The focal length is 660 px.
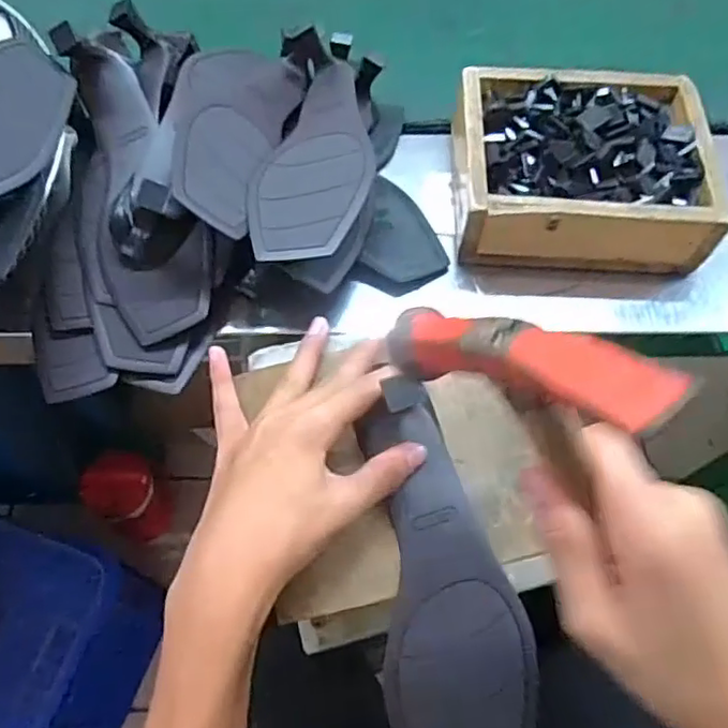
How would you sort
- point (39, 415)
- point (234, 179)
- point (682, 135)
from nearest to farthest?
point (234, 179)
point (682, 135)
point (39, 415)

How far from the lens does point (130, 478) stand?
100.5 cm

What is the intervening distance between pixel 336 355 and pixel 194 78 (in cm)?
24.4

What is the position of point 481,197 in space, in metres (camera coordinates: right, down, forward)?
(0.081, -0.115, 0.453)

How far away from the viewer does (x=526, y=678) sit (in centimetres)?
36.4

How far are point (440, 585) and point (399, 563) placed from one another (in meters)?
0.026

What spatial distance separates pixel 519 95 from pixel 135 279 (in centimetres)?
32.4

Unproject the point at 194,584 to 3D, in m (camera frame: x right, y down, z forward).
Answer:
(-0.081, 0.105, 0.313)

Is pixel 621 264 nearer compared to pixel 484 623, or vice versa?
pixel 484 623

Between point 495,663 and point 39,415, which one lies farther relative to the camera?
point 39,415

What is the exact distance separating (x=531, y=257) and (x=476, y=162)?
7.9 centimetres

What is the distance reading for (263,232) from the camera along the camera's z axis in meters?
0.421

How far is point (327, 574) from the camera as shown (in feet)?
1.206

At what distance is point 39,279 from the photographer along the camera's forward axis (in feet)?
1.555

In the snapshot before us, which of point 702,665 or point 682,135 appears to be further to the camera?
point 682,135

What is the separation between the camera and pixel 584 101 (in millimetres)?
509

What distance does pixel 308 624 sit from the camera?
494 mm

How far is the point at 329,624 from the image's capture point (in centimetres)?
49.5

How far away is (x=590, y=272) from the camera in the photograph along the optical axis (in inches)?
19.41

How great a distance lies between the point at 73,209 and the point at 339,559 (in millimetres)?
322

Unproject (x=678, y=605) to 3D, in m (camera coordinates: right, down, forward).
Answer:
(0.114, 0.088, 0.246)

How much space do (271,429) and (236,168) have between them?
199mm

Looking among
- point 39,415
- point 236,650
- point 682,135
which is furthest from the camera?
point 39,415
